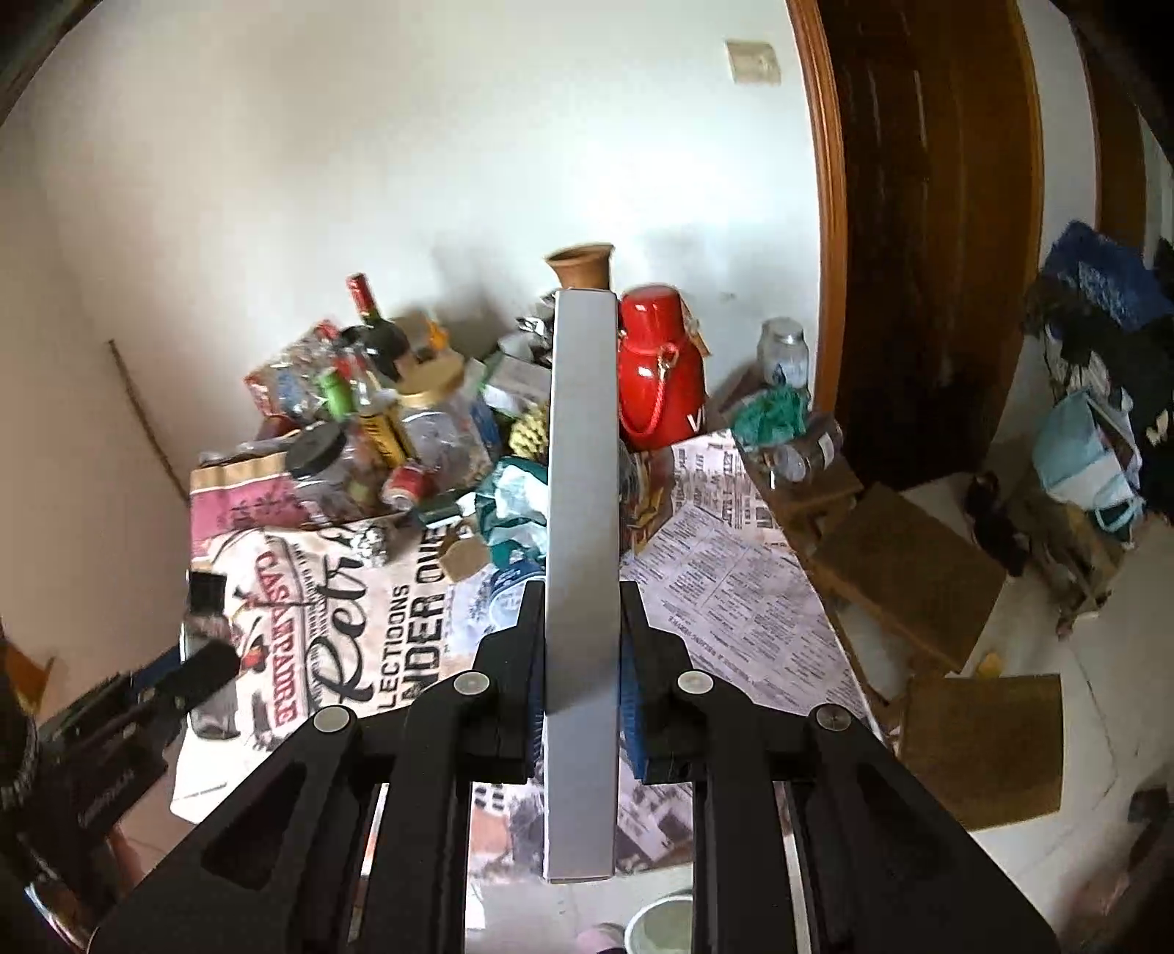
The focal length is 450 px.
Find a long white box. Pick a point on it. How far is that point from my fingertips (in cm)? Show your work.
Where the fingertips would meet: pixel (577, 609), depth ≈ 12.9 cm
Long white box: pixel (579, 557), depth ≈ 9.1 cm
Forward = object depth - fingertip depth = 9.1 - 12.9 = -3.8 cm
Right of the fingertips ≈ 0.0 cm
Down from the fingertips ≈ -2.2 cm
Distance = √(forward² + right² + down²) = √((-3.8)² + 0.0² + (-2.2)²) = 4.4 cm
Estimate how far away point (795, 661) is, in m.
0.318
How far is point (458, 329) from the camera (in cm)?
75.8
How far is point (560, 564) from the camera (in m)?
0.091
